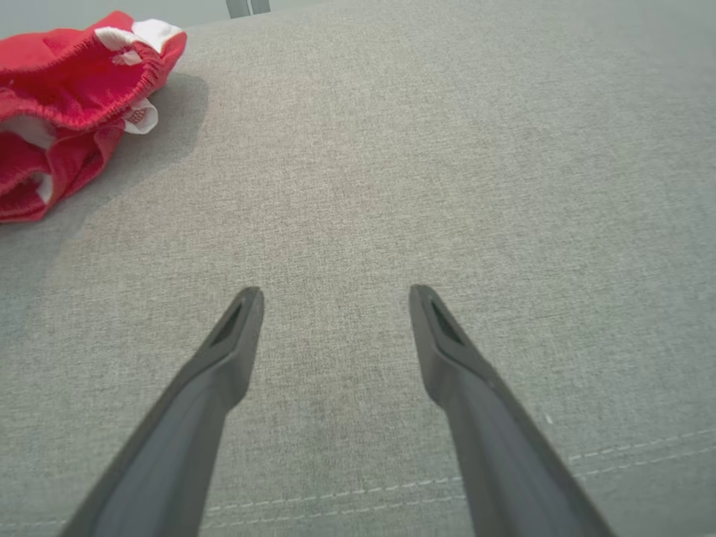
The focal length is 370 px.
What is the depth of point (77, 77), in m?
0.20
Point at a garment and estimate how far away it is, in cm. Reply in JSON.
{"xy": [9, 112], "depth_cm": 16.9}
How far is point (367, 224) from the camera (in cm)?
19.0
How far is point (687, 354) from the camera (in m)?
0.15
